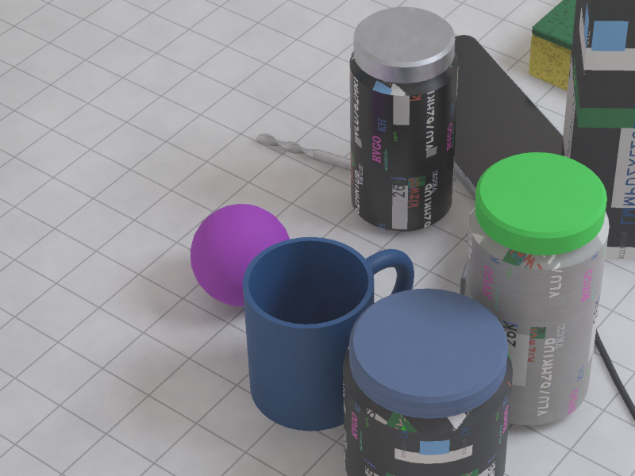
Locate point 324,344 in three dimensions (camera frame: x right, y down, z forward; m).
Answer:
(0.003, 0.055, 0.861)

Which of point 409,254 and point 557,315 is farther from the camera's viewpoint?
point 409,254

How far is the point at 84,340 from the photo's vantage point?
95.8 centimetres

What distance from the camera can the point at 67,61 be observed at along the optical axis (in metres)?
1.155

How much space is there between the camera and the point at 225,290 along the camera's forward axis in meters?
0.945

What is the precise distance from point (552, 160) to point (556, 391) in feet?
0.407

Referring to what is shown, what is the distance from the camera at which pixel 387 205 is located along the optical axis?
0.999 m

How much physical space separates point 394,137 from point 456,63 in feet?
0.181

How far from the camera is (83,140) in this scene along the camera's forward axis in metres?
1.092

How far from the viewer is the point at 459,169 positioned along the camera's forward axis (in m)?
1.050

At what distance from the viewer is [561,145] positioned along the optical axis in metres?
1.064

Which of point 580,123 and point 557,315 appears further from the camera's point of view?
point 580,123

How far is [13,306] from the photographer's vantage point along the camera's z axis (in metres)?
0.980

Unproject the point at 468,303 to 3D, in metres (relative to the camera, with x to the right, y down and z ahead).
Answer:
(0.075, 0.033, 0.839)

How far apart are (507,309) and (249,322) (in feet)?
0.443

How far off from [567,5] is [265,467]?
1.347 feet
